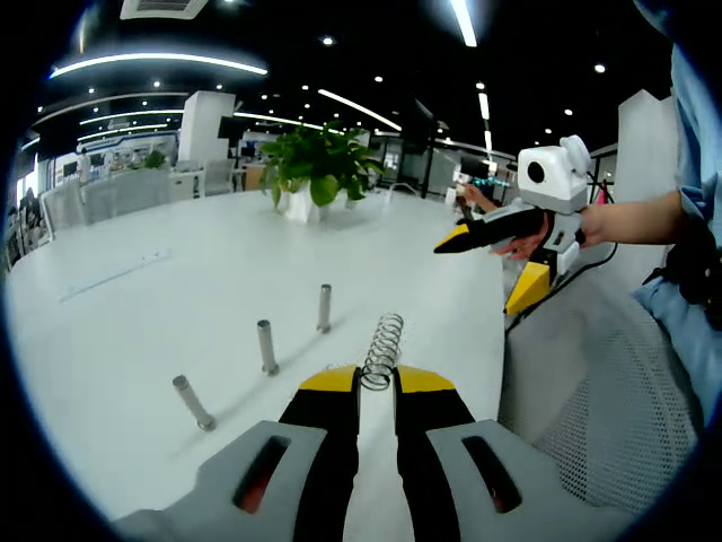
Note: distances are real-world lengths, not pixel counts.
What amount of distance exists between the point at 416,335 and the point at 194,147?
4.97m

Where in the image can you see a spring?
(381,342)

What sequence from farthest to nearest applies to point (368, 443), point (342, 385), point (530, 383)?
point (530, 383) → point (368, 443) → point (342, 385)

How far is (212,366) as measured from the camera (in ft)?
0.59

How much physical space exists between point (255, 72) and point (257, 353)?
17.323 feet

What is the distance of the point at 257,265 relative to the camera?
38.4 cm

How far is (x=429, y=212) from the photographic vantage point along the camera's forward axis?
1174mm

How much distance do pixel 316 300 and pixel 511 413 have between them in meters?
0.28

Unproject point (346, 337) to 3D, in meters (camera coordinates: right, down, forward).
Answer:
(-0.027, 0.084, 0.263)

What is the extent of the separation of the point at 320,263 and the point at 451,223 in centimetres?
76.8

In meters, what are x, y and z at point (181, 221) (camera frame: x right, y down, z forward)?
(-0.561, -0.123, 0.536)

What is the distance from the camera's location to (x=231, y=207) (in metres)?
0.76

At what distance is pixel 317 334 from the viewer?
0.26 m

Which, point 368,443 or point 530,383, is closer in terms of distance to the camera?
point 368,443

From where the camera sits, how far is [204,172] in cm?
236.0

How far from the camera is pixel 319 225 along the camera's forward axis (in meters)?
0.67

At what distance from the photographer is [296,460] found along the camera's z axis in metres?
0.04

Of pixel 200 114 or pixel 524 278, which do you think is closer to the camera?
pixel 524 278
